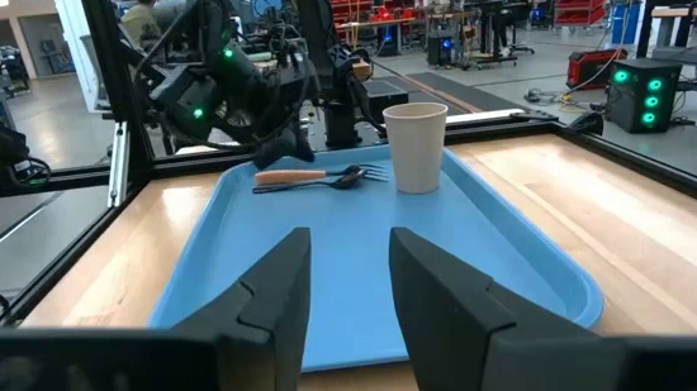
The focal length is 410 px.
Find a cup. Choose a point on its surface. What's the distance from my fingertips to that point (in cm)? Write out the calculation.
Where the fingertips would meet: pixel (351, 244), depth ≈ 10.9 cm
Cup: pixel (416, 119), depth ≈ 48.9 cm
Ahead = object depth - fingertip depth = 48.9 - 10.9 = 38.0 cm
Right of the fingertips ≈ 11.4 cm
Down from the fingertips ≈ -8.4 cm
Total distance = sqrt(ahead^2 + right^2 + down^2) = sqrt(38.0^2 + 11.4^2 + (-8.4)^2) = 40.6 cm
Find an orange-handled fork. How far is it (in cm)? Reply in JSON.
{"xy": [275, 177], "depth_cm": 61.0}
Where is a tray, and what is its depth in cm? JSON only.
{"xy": [463, 217], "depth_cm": 45.9}
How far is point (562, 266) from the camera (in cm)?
33.1
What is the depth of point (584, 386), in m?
0.042
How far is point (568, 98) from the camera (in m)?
3.236
